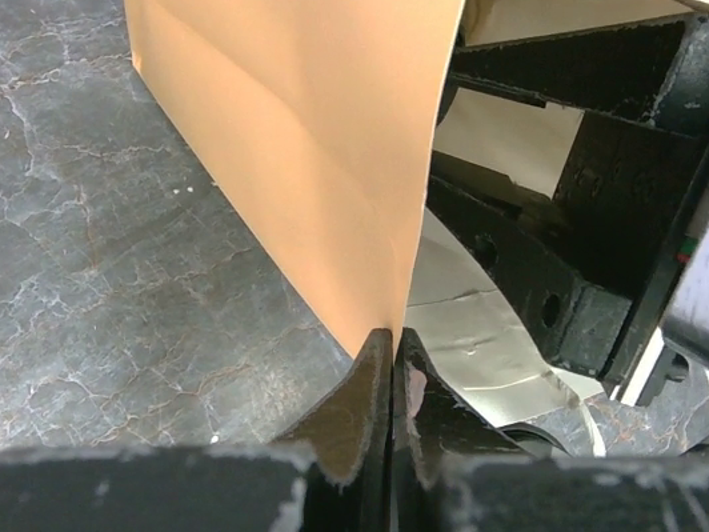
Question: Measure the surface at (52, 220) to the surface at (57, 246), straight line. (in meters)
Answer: 0.013

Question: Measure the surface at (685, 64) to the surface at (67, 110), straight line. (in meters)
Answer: 0.286

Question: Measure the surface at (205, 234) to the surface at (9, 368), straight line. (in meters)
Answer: 0.109

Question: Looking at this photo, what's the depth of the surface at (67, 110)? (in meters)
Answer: 0.298

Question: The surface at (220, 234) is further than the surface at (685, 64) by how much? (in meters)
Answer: 0.221

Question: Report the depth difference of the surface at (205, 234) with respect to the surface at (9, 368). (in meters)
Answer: 0.046

